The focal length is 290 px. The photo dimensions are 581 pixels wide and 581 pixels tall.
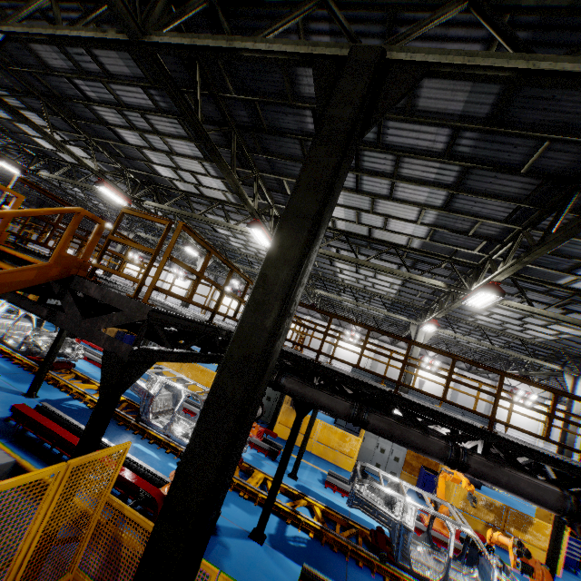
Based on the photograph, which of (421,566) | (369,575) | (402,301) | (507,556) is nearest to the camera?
(369,575)

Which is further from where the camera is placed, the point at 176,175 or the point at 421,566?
the point at 176,175

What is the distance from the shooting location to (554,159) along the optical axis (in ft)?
17.3

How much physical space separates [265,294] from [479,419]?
75.8 ft

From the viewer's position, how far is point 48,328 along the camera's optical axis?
17.7m

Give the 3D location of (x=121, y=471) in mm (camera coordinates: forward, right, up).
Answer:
(6203, -3615, -3867)

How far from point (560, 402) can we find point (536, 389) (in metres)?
1.92

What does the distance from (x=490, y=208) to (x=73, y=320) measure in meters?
8.94

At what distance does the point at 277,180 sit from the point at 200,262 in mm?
13114

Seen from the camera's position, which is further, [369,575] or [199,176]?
[199,176]

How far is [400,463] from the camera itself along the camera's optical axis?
45.6ft

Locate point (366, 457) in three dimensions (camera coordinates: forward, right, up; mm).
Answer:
(14266, 3722, -8225)

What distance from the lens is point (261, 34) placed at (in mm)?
4176

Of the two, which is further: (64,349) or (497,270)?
(64,349)

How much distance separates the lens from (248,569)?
5750 mm

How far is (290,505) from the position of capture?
8.27 meters

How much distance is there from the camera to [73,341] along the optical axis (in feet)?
40.9

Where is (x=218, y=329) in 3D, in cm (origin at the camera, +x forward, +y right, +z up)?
(616, -153, -82)

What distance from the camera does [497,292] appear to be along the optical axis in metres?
8.04

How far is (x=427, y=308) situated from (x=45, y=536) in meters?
17.6

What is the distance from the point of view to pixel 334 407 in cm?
651

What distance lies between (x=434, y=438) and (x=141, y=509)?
629 centimetres

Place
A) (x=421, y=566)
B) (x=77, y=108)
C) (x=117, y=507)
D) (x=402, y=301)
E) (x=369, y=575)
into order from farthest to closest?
(x=402, y=301) → (x=77, y=108) → (x=421, y=566) → (x=369, y=575) → (x=117, y=507)
